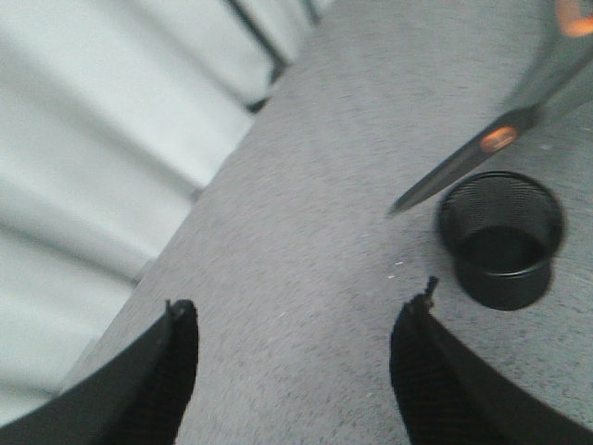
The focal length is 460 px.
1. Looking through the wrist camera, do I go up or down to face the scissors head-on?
up
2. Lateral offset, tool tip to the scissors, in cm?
11.8 to the right
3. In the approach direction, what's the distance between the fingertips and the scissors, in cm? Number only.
11.2
